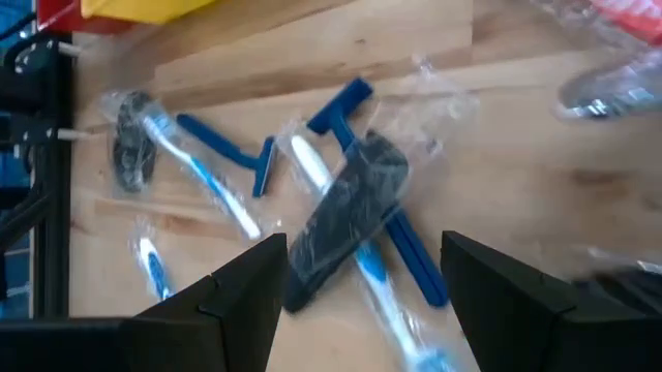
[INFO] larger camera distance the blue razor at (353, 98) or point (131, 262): Point (131, 262).
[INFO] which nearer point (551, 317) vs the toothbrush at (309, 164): Point (551, 317).
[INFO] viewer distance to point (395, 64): 6.6 in.
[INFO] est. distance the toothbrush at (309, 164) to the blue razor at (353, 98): 1.8 in.
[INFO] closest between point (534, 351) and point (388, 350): Point (534, 351).
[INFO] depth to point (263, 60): 8.8 in.
